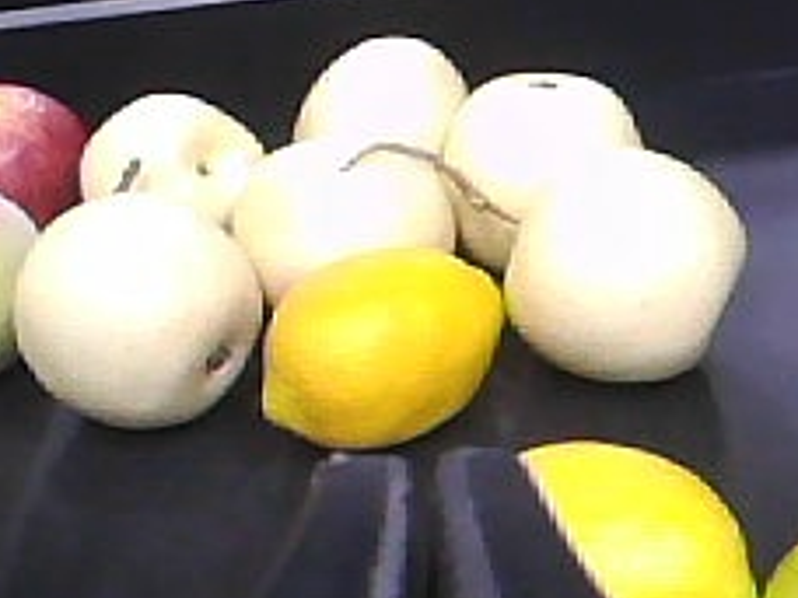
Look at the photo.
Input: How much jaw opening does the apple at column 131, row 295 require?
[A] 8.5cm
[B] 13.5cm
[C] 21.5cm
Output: A
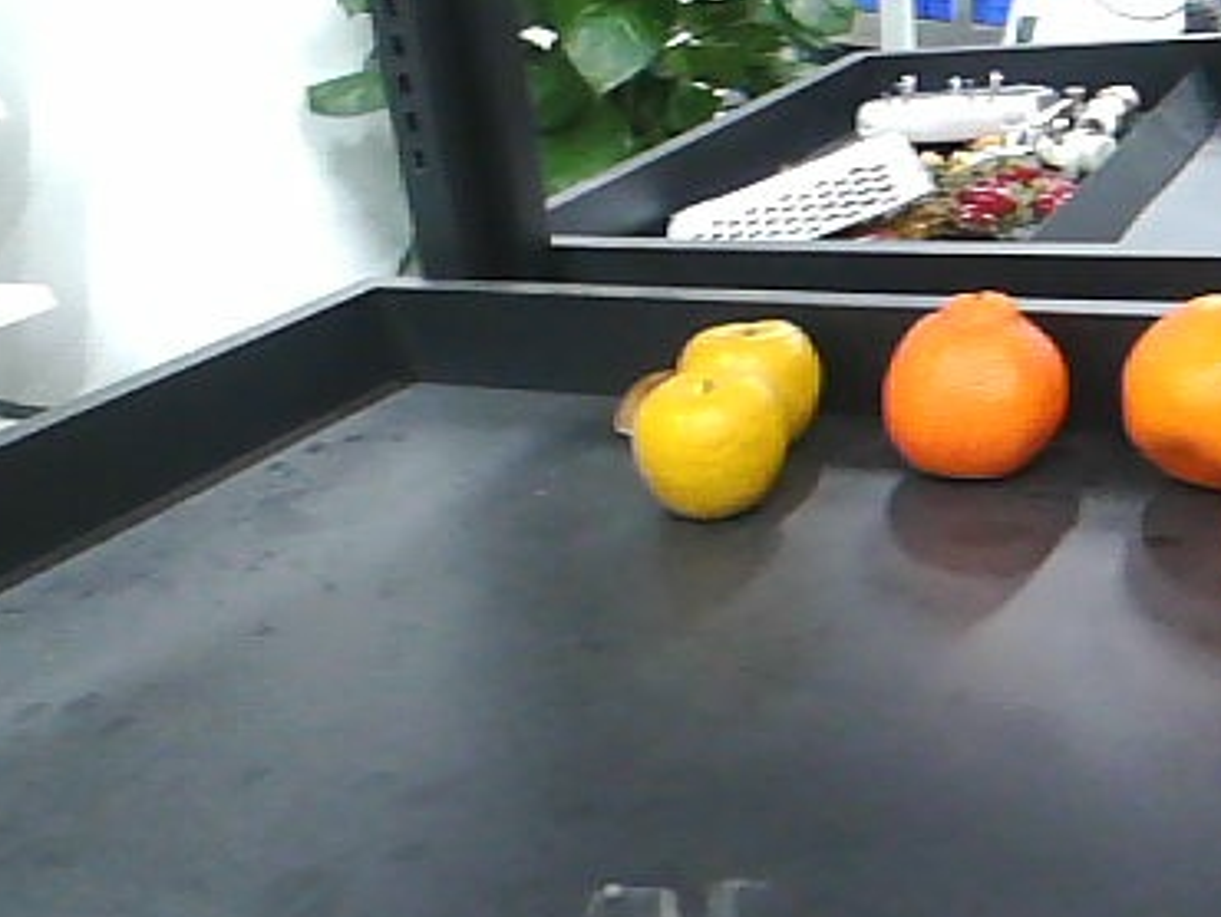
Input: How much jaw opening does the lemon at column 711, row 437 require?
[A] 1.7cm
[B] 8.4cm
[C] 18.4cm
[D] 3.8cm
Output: B
